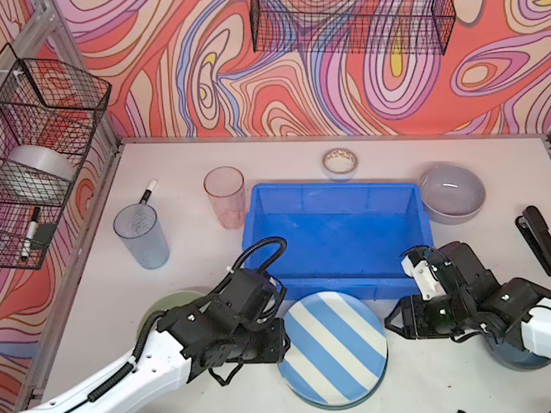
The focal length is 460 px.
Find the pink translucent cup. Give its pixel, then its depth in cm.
(224, 185), 97.0 cm
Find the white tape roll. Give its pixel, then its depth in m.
(38, 174), 0.711 m
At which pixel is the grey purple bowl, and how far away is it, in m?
(457, 193), 1.100 m
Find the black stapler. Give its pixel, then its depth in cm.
(532, 224), 101.1 cm
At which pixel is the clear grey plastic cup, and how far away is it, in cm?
(137, 226), 97.9 cm
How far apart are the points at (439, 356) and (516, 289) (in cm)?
32.0
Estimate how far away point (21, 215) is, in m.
0.763
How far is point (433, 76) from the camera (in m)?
1.155
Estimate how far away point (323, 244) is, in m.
1.033
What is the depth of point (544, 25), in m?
1.055
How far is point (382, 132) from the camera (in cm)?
128.0
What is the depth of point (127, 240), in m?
0.894
